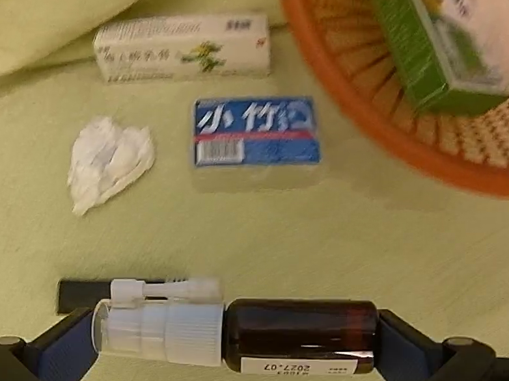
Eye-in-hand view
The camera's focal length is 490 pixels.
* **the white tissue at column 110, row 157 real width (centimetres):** 6
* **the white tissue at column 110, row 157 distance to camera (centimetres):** 30
